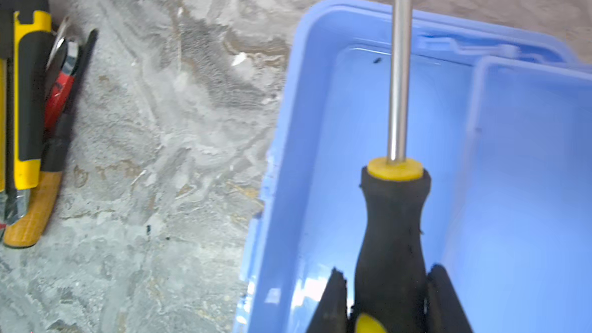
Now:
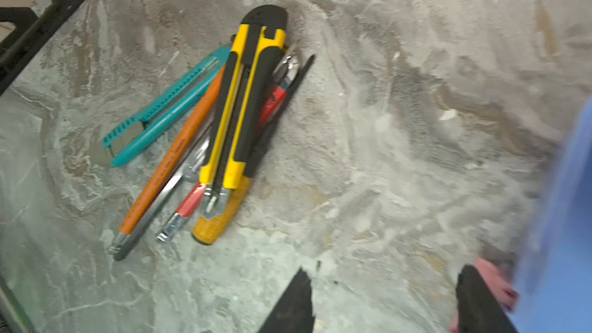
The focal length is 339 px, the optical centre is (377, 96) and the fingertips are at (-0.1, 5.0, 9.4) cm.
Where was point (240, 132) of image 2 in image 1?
[20, 131]
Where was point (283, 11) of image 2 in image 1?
out of view
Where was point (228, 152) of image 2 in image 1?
[12, 154]
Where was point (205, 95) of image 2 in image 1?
out of view
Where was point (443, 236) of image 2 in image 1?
[253, 169]
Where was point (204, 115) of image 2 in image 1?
out of view
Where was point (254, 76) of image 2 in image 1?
[19, 68]
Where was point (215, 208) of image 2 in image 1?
[16, 212]
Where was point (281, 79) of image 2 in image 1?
[62, 64]
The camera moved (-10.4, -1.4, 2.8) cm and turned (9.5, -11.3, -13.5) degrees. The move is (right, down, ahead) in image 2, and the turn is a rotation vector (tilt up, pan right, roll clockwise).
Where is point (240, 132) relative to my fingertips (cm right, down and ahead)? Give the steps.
In image 1: (20, 131)
Lens distortion: small
With the camera's turn undone = (20, 131) rotated by (-9.5, 11.3, 13.5) degrees = (131, 113)
Disparity in x = 131 - 240 = -109 px
Pixels from centre = 131 - 377 = -246 px
Depth = (focal length × move right - pixels from centre × move ahead) / disparity = (339 × (-10.4) - (-246) × 2.8) / (-109) = (-3525.6 - (-688.8)) / (-109) = -2836.8 / (-109) = 26.0 cm
Right of the camera ≈ -10.5 cm
Down from the camera ≈ 2.6 cm
Offset = (right, down, depth) - fingertips = (-10.5, 2.6, 26.0) - (-0.1, 5.0, 9.4) = (-10.4, -2.4, 16.6) cm
If I closed now, would that point be between the fingertips? no
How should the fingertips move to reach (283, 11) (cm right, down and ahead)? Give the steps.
In image 1: out of view, so can't triangulate
Depth ≈ 28.8 cm
Right of the camera ≈ -8.0 cm
Down from the camera ≈ -6.8 cm
Offset = (right, down, depth) - fingertips = (-8.0, -6.8, 28.8) - (-0.1, 5.0, 9.4) = (-7.9, -11.8, 19.4) cm
If I closed now, would that point be between the fingertips? no
